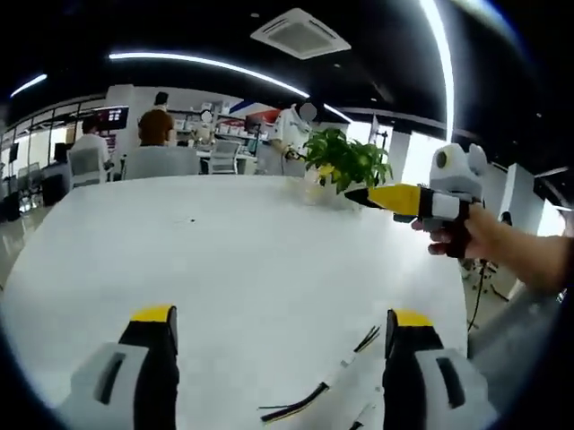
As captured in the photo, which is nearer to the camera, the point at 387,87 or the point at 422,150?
the point at 387,87

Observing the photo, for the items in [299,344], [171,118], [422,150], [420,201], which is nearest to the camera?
[420,201]

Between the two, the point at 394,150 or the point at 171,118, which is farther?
the point at 394,150

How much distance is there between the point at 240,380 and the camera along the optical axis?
123 millimetres

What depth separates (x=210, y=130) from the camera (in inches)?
145.42

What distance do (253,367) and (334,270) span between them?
0.23 m

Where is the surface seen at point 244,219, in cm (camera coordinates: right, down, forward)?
(-10.3, -0.9, 47.9)

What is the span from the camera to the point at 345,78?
2992 mm

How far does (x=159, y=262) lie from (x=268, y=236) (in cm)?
23.5

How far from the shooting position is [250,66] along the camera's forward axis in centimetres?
305.9

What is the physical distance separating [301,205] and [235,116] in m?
5.59

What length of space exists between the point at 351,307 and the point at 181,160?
3.730 feet

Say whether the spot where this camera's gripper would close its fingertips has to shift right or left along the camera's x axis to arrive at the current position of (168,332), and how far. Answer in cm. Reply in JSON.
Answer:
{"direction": "left", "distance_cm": 5.4}

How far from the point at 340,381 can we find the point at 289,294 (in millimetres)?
141

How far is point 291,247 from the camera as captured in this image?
0.38 meters

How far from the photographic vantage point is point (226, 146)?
278.1 centimetres

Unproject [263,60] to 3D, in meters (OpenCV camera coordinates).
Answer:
(-0.429, -3.267, 2.764)

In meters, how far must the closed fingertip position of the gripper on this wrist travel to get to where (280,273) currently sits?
0.17

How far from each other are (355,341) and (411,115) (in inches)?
221.15

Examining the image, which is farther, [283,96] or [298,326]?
[283,96]

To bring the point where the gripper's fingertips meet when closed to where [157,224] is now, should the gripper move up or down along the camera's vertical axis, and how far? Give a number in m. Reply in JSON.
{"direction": "up", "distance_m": 0.046}

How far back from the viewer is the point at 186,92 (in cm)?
388.8

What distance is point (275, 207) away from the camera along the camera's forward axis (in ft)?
2.02

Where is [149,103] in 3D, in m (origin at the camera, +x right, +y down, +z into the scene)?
(-3.569, -3.147, 3.291)

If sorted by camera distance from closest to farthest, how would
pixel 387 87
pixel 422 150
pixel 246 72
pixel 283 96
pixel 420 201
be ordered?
pixel 420 201 < pixel 387 87 < pixel 246 72 < pixel 422 150 < pixel 283 96

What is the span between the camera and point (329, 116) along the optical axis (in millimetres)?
5261

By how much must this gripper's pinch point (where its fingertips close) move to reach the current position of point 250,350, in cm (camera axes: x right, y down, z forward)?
(-3.1, 7.8, 3.3)
